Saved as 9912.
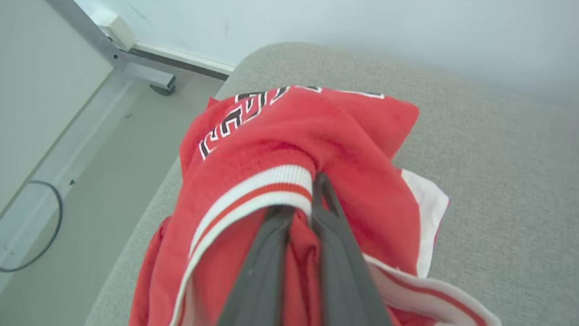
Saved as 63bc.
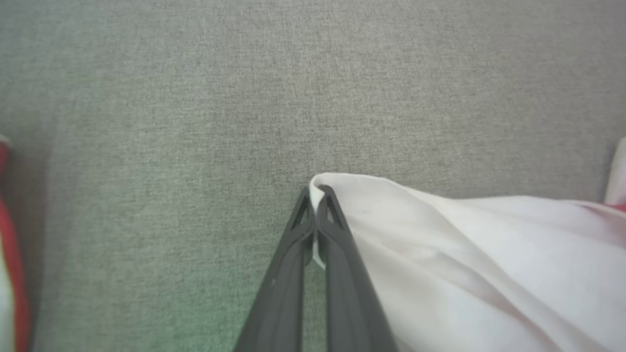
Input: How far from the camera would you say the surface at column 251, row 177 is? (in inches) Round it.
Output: 4
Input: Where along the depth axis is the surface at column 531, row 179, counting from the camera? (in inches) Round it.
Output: 4
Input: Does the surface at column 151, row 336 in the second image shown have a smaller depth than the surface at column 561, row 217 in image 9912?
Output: yes
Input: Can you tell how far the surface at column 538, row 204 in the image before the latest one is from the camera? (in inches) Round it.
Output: 9
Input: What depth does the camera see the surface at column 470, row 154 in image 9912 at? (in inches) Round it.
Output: 10
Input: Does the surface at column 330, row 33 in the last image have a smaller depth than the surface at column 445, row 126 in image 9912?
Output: yes
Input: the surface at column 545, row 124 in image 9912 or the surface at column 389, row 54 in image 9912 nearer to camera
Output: surface at column 545, row 124 in image 9912
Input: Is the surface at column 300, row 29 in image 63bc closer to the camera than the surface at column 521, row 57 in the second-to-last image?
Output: yes
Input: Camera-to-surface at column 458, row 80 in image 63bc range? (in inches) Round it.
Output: 5
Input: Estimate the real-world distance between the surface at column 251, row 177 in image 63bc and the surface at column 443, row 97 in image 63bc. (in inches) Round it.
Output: 4
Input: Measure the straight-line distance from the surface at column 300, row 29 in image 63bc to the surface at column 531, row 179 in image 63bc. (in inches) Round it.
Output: 5
